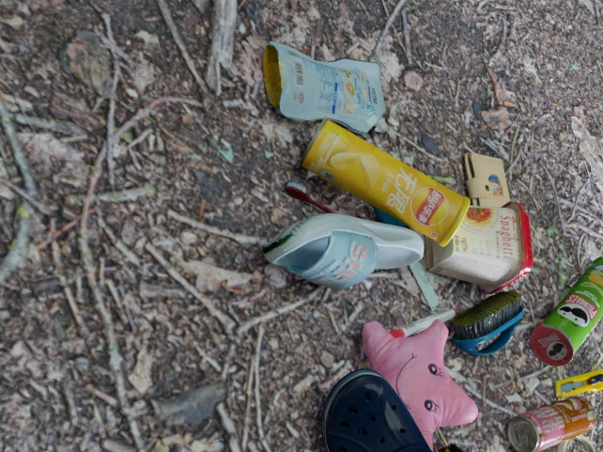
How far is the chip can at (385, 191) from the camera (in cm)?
109.7
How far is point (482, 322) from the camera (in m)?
1.190
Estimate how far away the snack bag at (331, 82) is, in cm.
114.8
